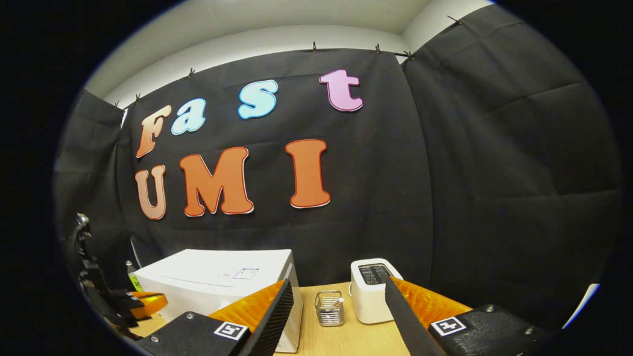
From the camera, how far is the white toaster at (x=372, y=290)?
a: 34.5 centimeters
b: 50.7 centimeters
a
So how far away from us is the microwave at (x=219, y=281) in this picture?
a: 54.9 centimeters
b: 30.5 centimeters
b
How far from the camera would you say pixel (x=283, y=132) is?
a: 75.6 centimeters
b: 49.8 centimeters
a
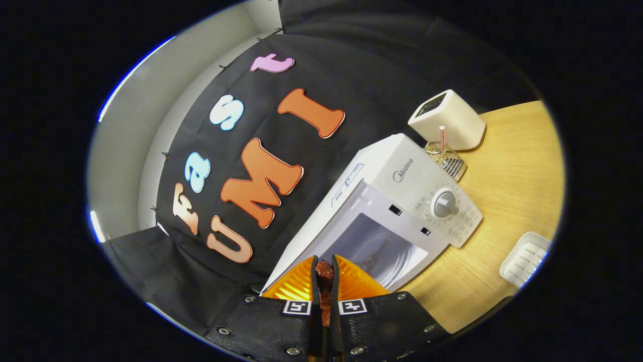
From the camera, how far is pixel (x=398, y=139)?
a: 16.6 centimeters
b: 9.5 centimeters
c: 29.1 centimeters
d: 5.4 centimeters
a
So how far away from us is pixel (x=426, y=126) in this picture?
a: 81.1 centimeters
b: 123.6 centimeters
c: 34.9 centimeters
d: 53.2 centimeters
c
How far from the camera would you say pixel (x=214, y=187) is?
a: 109.6 centimeters
b: 40.0 centimeters
c: 66.2 centimeters
d: 181.5 centimeters
c
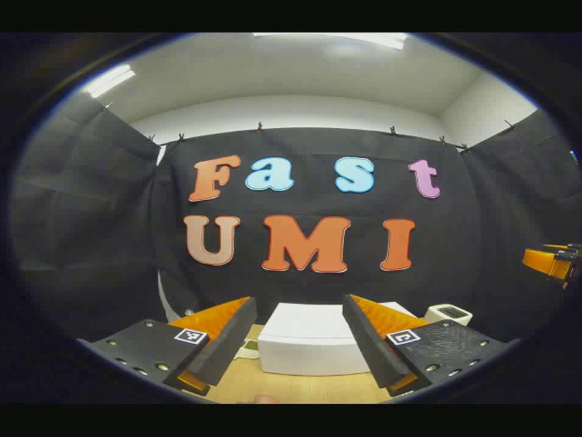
From the camera, how far is pixel (x=330, y=210)?
a: 153.1 centimeters
b: 89.2 centimeters
c: 262.6 centimeters
d: 52.0 centimeters
b
So how far away from us is pixel (x=441, y=132) in this picture?
a: 138.3 centimeters
b: 546.9 centimeters
c: 275.0 centimeters
d: 1087.5 centimeters
a
How far from the camera would you say the microwave at (x=310, y=346) is?
a: 38.4 centimeters
b: 17.8 centimeters
a
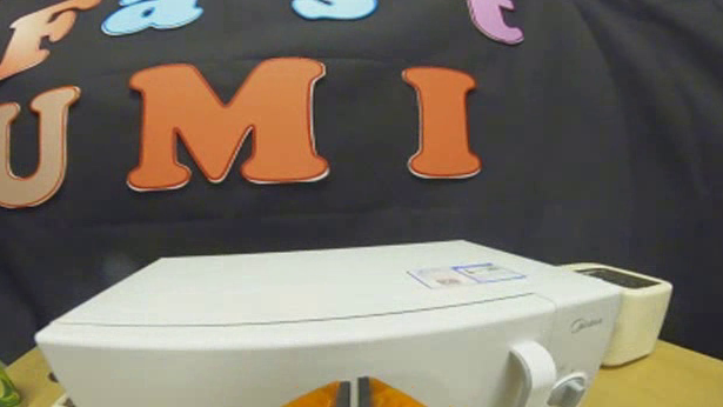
From the camera, how far is the white microwave at (x=313, y=334)?
a: 12.6 centimeters
b: 18.5 centimeters
c: 5.9 centimeters
d: 8.7 centimeters
b
So how far away from us is pixel (x=28, y=292) in this picture?
a: 42.7 centimeters
b: 30.5 centimeters
c: 59.8 centimeters
c
How far from the camera would you say pixel (x=329, y=321) is?
a: 14.3 centimeters
b: 29.1 centimeters
c: 20.4 centimeters
d: 10.0 centimeters
c
